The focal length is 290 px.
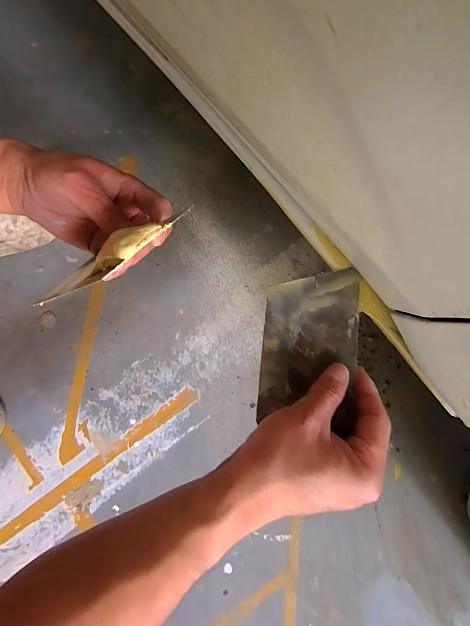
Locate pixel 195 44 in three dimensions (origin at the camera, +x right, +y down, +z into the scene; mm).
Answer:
(-23, -158, 167)

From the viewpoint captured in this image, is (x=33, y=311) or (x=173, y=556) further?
(x=33, y=311)

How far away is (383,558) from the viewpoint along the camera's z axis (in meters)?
0.427

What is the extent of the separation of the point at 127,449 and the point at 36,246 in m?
0.382

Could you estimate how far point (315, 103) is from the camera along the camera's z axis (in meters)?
0.126

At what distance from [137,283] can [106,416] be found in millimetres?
224

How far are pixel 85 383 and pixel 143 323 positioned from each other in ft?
0.436

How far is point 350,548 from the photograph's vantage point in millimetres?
433

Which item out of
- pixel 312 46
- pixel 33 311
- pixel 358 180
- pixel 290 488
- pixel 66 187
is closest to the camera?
pixel 312 46

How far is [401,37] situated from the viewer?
7.8cm

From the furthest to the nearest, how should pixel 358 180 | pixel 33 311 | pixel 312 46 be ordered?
1. pixel 33 311
2. pixel 358 180
3. pixel 312 46

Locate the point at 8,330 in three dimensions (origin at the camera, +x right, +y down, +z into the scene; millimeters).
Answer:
(-385, 30, 491)

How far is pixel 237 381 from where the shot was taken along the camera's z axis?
1.525ft

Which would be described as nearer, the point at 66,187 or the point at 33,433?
the point at 66,187

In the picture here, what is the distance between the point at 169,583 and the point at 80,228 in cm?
27.4

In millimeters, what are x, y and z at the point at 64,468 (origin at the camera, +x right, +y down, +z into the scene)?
(-264, 242, 450)

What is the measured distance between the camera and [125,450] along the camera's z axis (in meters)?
0.454

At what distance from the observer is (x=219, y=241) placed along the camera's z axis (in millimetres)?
508

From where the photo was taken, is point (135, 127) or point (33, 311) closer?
point (33, 311)

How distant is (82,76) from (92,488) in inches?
31.54

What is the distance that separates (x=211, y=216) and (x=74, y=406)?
0.394m

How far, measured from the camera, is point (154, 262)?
0.509m

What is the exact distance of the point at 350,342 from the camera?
0.225 m
